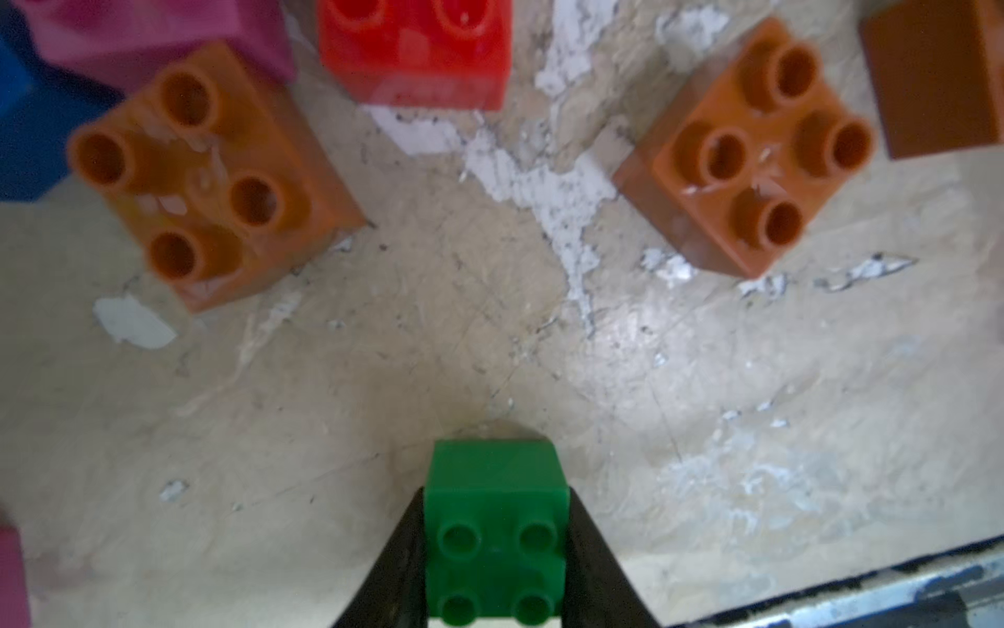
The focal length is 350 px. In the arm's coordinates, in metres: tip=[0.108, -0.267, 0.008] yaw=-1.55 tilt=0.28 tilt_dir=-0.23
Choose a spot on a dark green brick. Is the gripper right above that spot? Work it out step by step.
Dark green brick: pixel (495, 544)
Going straight down, the gripper lands at: (498, 507)
Gap right in the picture ≈ -0.003 m
Gap up in the picture ≈ 0.006 m (measured parallel to the ground, though from here the point appears below the landing spot)
Picture right, in the arm's axes = (cos(yaw), sin(yaw)) = (cos(-1.55), sin(-1.55)) = (0.021, -1.000)
Picture up, in the arm's axes = (-sin(yaw), cos(yaw)) = (1.000, 0.021)
Move = gap right · picture right + gap up · picture up = -0.003 · (0.021, -1.000) + 0.006 · (1.000, 0.021) = (0.006, 0.003) m
Target = tip + move = (0.108, -0.267) + (0.006, 0.003) = (0.114, -0.264) m
Distance to move = √(0.006² + 0.003²) = 0.007 m
Lined up (within 0.02 m)? 0.007 < 0.02, so yes
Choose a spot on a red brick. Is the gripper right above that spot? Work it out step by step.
Red brick: pixel (418, 48)
Going straight down, the gripper lands at: (498, 507)
Gap right in the picture ≈ -0.015 m
Gap up in the picture ≈ 0.096 m
Picture right, in the arm's axes = (cos(yaw), sin(yaw)) = (cos(-1.55), sin(-1.55)) = (0.021, -1.000)
Picture up, in the arm's axes = (-sin(yaw), cos(yaw)) = (1.000, 0.021)
Move = gap right · picture right + gap up · picture up = -0.015 · (0.021, -1.000) + 0.096 · (1.000, 0.021) = (0.096, 0.017) m
Target = tip + move = (0.108, -0.267) + (0.096, 0.017) = (0.204, -0.250) m
Distance to move = √(0.096² + 0.017²) = 0.097 m
Lined up (within 0.02 m)? 0.097 ≥ 0.02, so no
